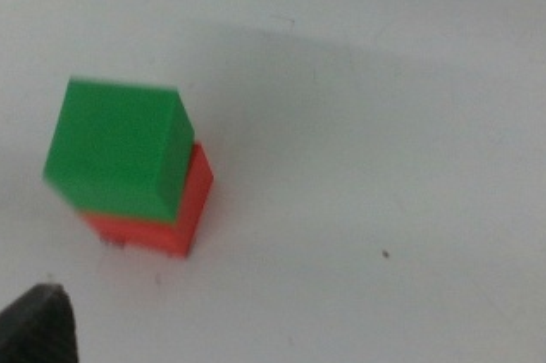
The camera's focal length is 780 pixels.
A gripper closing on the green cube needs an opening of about 0.064 m.
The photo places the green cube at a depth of 0.346 m.
